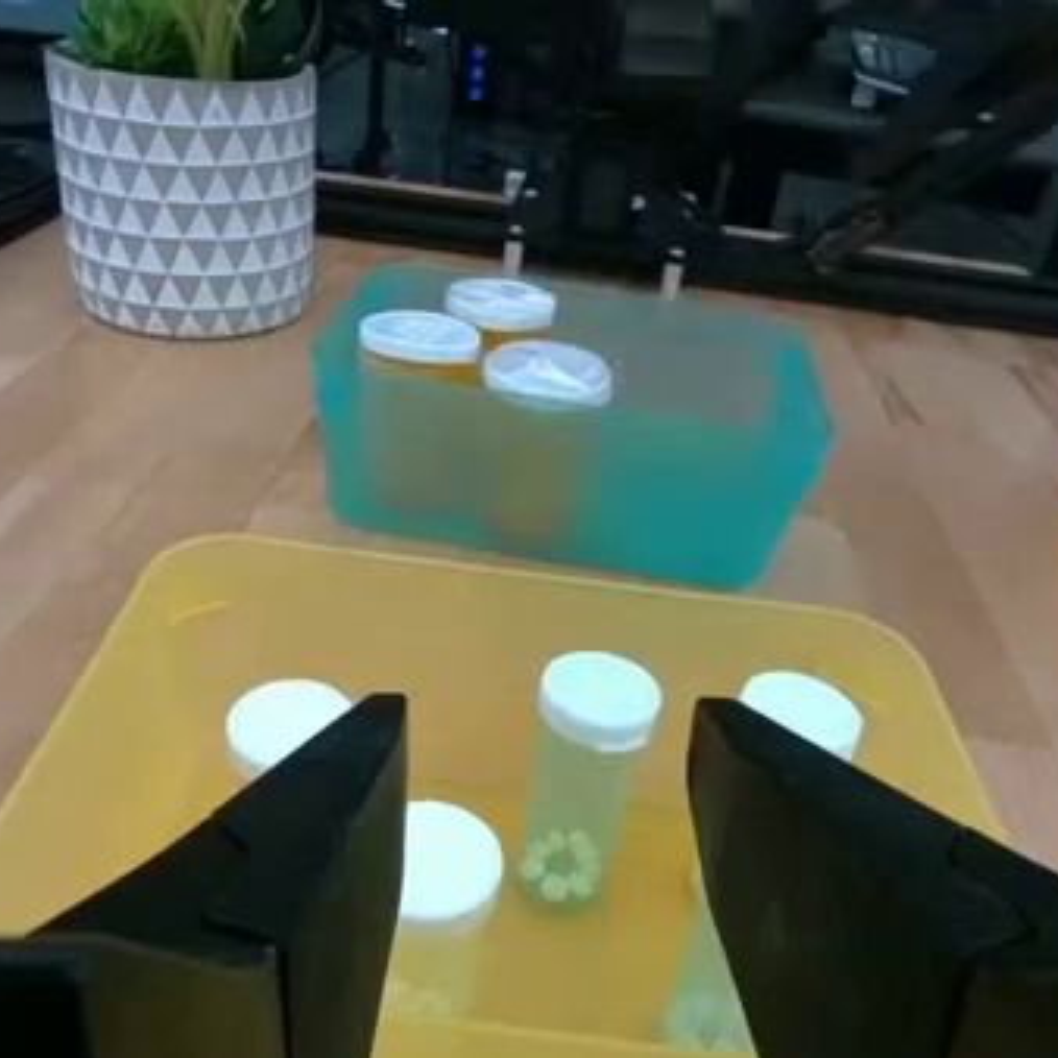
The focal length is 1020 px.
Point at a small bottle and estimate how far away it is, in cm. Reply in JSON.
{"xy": [599, 693], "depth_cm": 22.6}
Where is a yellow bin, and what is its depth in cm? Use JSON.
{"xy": [251, 611], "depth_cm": 26.3}
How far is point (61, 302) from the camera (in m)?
0.563
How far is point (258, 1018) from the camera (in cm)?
5.6
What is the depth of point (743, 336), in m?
0.444
